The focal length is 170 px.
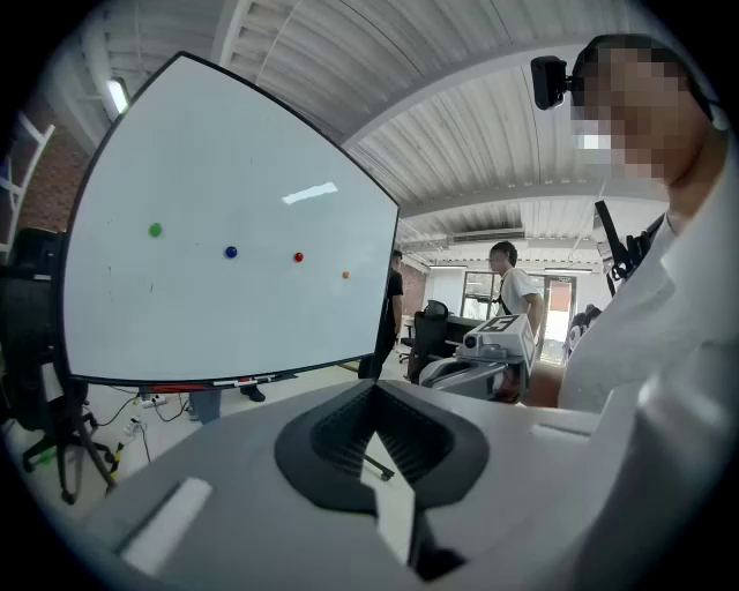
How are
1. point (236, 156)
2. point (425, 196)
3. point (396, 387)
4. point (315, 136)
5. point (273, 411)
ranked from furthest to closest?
point (425, 196) > point (315, 136) > point (236, 156) > point (396, 387) > point (273, 411)

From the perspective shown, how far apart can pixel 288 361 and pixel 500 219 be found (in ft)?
11.831

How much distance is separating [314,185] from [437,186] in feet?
7.804

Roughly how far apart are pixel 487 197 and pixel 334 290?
258.5cm

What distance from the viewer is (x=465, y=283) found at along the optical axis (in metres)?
4.614

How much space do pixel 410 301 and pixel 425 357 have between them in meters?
3.105

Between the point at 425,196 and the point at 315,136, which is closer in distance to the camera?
the point at 315,136

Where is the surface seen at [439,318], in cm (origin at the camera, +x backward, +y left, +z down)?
(-159.6, -64.5, 23.4)

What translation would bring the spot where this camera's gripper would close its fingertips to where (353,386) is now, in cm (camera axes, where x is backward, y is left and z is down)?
(1.3, 1.9, 0.2)

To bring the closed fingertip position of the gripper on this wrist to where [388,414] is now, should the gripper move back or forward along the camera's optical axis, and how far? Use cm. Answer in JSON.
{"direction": "back", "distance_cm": 2.2}

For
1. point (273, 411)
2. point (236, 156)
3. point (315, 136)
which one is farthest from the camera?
point (315, 136)

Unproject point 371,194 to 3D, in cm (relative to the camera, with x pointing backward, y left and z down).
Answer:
(-78.9, 0.3, -48.9)

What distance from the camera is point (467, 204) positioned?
87.75 inches

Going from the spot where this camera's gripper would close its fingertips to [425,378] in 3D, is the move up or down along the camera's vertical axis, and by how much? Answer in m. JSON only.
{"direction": "down", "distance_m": 0.042}

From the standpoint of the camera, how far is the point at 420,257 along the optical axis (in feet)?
14.545

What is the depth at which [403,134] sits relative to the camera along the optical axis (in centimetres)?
149.1

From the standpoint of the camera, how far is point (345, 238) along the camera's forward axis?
2.283 feet

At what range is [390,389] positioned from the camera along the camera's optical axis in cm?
9.5

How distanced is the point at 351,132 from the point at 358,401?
2.227m

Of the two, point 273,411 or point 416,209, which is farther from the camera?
point 416,209

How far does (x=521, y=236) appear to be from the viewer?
7.685 ft

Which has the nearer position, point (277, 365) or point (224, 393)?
point (277, 365)

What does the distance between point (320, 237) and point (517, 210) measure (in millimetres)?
3170

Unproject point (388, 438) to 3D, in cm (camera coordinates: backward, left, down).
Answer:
(-8.7, -1.0, 8.7)

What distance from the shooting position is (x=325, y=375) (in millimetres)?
2216

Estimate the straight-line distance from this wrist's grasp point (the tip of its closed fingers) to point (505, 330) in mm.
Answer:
185

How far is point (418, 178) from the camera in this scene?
85.43 inches
